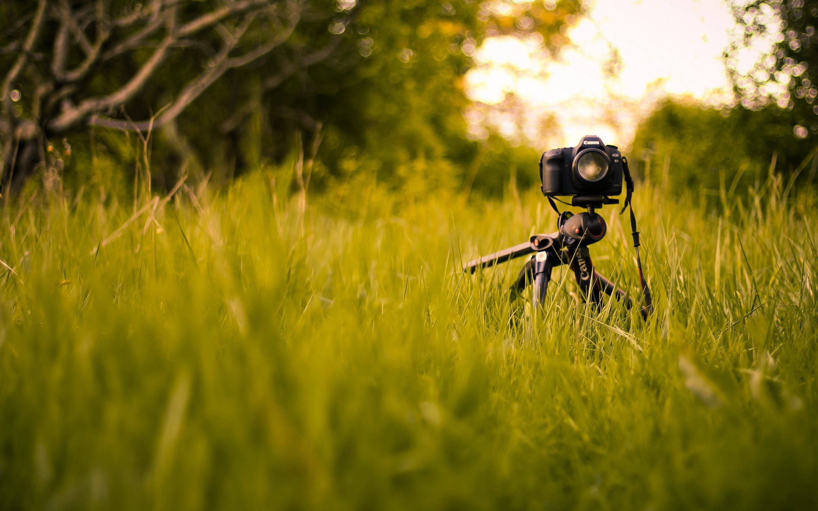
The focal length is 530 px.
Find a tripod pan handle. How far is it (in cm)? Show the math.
Pixel: (510, 253)
Opposite edges: (463, 269), (551, 240)
Size in the image = sqrt((551 - 463)^2 + (269 - 240)^2) = 93 px
Real size: about 18.0 cm
Distance from the camera = focal length * real size / size in the image = 530 * 18.0 / 93 = 102.6 cm
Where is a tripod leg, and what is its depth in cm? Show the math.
Pixel: (586, 276)
Opposite edges: (577, 248), (597, 306)
Size in the image = sqrt((597 - 577)^2 + (306 - 248)^2) = 61 px
Real size: about 11.2 cm
Distance from the camera = focal length * real size / size in the image = 530 * 11.2 / 61 = 97.3 cm
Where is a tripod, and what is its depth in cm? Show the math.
Pixel: (567, 254)
Opposite edges: (467, 263), (640, 263)
Size in the image = 640 - 467 = 173 px
Real size: about 32.2 cm
Distance from the camera = focal length * real size / size in the image = 530 * 32.2 / 173 = 98.6 cm
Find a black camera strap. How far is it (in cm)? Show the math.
Pixel: (636, 240)
Opposite edges: (622, 156), (647, 318)
Size in the image = sqrt((647 - 622)^2 + (318 - 156)^2) = 164 px
Real size: about 28.8 cm
Distance from the camera = focal length * real size / size in the image = 530 * 28.8 / 164 = 93.1 cm
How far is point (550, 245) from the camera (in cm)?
100.5
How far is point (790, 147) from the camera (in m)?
2.55
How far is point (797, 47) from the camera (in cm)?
233.0
